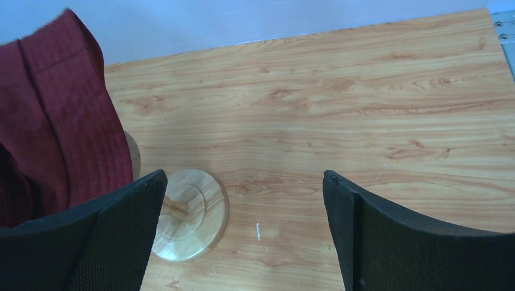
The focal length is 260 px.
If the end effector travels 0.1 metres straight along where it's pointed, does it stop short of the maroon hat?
No

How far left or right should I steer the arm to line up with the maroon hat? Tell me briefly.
I'd say 0.149 metres to the left.

